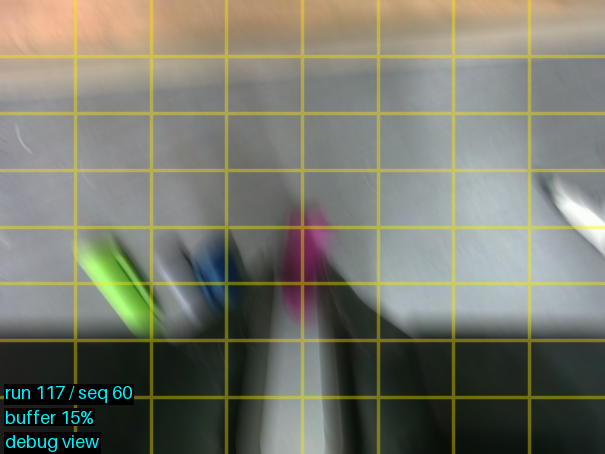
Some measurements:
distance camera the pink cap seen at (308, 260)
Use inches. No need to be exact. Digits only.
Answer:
6
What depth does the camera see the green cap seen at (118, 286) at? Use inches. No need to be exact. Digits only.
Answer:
6
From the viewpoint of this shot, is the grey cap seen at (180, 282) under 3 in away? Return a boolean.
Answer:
False
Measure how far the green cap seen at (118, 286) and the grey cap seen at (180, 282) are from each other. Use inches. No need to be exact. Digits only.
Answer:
1
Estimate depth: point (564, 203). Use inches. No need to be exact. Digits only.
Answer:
5
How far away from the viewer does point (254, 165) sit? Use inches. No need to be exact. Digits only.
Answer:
6
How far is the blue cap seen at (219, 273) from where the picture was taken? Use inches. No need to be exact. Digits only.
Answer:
6
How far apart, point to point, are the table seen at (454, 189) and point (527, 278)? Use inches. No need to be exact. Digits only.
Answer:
2
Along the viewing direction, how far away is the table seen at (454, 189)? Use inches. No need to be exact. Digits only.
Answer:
6
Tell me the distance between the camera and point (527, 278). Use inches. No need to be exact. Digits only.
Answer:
6
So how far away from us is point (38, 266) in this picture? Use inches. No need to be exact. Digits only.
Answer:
6
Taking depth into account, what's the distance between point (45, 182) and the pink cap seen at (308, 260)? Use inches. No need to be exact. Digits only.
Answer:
4
